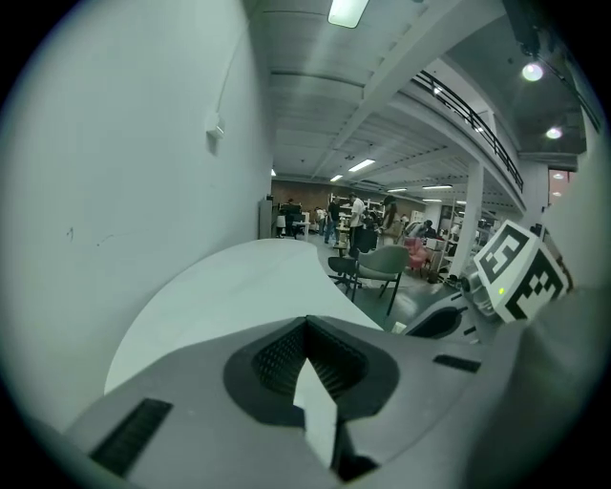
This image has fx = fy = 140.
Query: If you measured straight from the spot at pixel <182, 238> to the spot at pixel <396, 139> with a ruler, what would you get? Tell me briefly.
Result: 366.7cm
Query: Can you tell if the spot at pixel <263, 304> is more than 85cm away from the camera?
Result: No
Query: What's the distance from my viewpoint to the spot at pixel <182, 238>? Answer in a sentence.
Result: The camera is 42.2cm from the spot at pixel <182, 238>.
